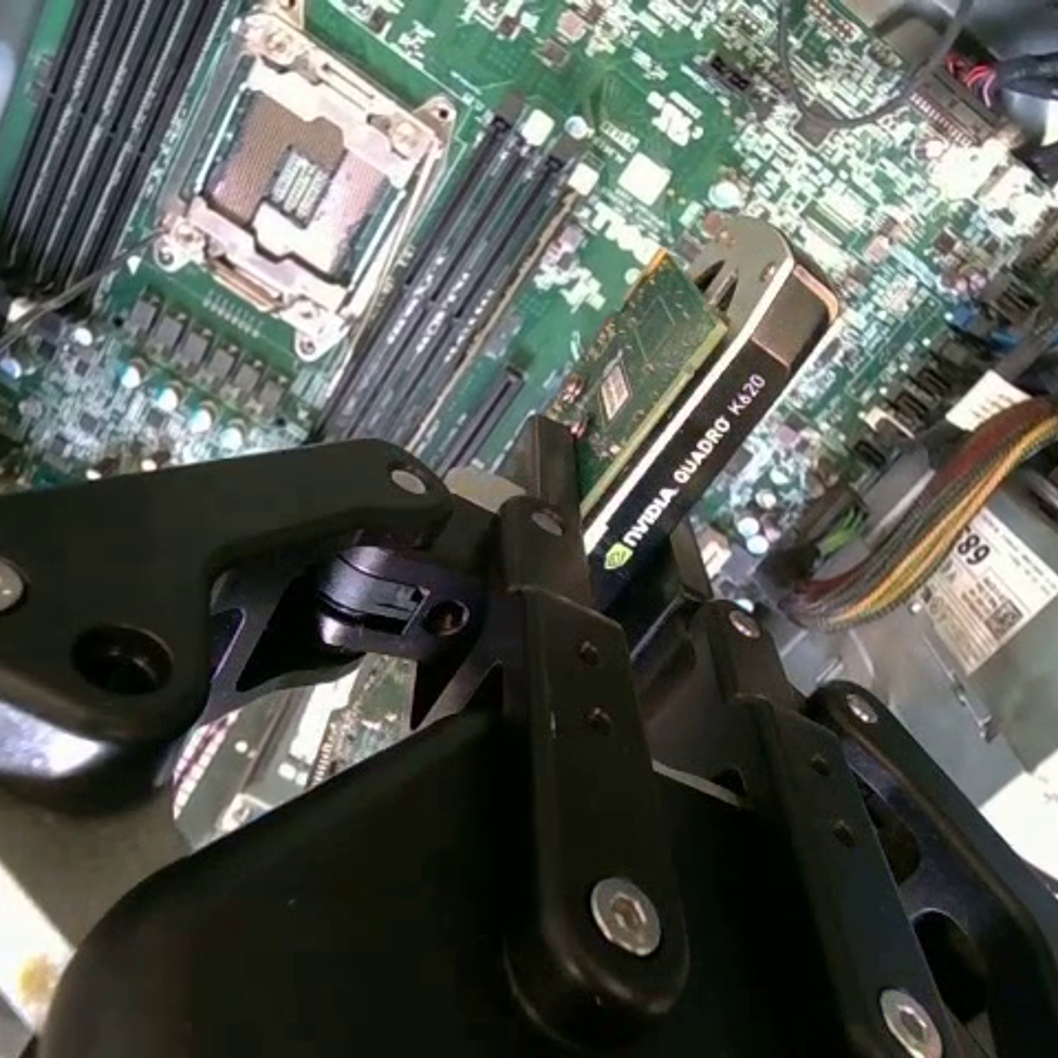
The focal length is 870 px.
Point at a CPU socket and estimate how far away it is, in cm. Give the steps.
Pixel: (309, 175)
Opposite edges: (242, 296), (354, 69)
Apparent size = sqrt((354 - 242)**2 + (296 - 69)**2) = 253 px
True size ~ 8.5 cm
Distance = focal length * true size / apparent size = 870 * 8.5 / 253 = 29.2 cm
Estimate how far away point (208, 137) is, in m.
0.286
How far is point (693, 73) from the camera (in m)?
0.277
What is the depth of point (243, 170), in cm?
28.9
